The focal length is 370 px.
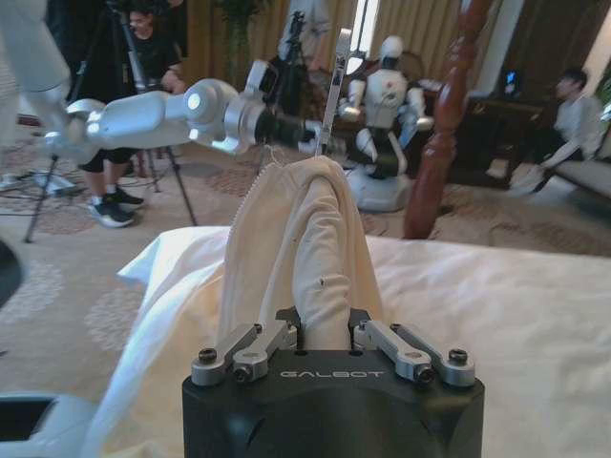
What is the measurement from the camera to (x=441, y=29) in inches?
184.67

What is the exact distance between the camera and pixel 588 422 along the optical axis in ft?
1.788

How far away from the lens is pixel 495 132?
3.447 meters

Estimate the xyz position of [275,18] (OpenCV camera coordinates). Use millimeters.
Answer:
(-313, -2588, 4494)

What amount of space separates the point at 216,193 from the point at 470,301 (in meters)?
2.076

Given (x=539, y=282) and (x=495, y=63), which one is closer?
(x=539, y=282)

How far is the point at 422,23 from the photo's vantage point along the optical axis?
465.8cm

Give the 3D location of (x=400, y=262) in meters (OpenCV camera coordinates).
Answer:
(0.234, 0.073, 0.883)

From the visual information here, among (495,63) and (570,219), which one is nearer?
(570,219)

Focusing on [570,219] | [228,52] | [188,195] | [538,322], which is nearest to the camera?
[538,322]

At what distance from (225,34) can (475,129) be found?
2856 mm

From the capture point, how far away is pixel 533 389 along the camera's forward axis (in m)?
0.581

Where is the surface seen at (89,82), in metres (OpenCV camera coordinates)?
(-0.948, -0.669, 1.655)

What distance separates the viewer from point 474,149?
3552 mm

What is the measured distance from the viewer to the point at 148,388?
0.508m

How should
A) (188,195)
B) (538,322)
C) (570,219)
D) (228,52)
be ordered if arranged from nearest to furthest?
(538,322) → (188,195) → (570,219) → (228,52)

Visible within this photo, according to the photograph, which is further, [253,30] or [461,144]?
[253,30]

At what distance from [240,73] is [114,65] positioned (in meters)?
2.866

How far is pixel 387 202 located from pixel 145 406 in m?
2.339

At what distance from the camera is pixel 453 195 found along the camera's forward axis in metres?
3.297

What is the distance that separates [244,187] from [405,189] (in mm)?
1164

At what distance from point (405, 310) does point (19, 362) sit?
1.253m

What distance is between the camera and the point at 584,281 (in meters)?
0.904
